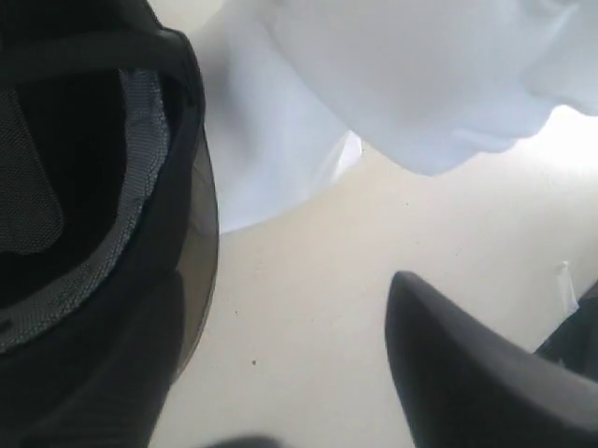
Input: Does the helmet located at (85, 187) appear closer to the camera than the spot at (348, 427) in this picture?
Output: Yep.
